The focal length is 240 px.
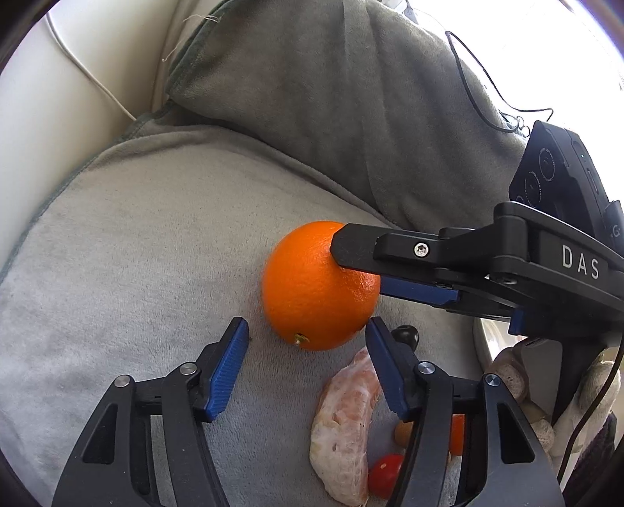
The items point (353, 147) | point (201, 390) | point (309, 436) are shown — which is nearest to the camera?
point (201, 390)

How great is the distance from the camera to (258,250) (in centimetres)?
16.0

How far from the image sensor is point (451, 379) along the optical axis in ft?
0.207

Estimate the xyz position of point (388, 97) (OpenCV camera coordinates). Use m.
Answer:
(0.069, -0.137, 0.161)

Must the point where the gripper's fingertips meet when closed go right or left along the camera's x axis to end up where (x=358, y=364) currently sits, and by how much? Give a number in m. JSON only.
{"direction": "right", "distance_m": 0.030}

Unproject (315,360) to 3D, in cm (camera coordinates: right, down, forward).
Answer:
(0.5, 6.0, 13.3)

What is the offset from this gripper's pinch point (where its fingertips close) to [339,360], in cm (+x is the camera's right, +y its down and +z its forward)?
(2.0, 2.9, 1.0)

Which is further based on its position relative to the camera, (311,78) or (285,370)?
(311,78)

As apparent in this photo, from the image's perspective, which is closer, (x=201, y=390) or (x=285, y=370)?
(x=201, y=390)

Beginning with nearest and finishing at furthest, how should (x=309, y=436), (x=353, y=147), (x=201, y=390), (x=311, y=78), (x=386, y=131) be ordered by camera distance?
(x=201, y=390)
(x=309, y=436)
(x=311, y=78)
(x=386, y=131)
(x=353, y=147)

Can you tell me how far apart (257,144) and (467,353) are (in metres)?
0.304

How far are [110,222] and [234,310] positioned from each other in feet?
0.335

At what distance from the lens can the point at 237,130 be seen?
204 millimetres

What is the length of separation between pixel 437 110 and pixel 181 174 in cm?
21.8

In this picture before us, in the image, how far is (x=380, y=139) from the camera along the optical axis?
192 millimetres

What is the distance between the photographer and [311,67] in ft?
0.509

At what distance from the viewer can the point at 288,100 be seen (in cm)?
17.9

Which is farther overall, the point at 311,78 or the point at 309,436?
the point at 311,78

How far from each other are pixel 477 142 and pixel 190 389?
0.851ft

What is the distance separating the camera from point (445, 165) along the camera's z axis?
19.3 cm

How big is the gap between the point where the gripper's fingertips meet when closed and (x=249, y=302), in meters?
0.035

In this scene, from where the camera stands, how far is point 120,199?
127 millimetres

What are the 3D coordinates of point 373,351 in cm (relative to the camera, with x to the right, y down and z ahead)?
(3.1, 4.3, 10.3)

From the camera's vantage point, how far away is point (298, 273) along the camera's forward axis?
0.102 metres

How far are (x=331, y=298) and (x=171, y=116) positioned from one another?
22.5cm

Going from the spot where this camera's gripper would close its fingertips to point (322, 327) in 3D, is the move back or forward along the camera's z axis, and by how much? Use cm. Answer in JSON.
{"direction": "back", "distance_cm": 2.8}

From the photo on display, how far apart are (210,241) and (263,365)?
0.272 feet
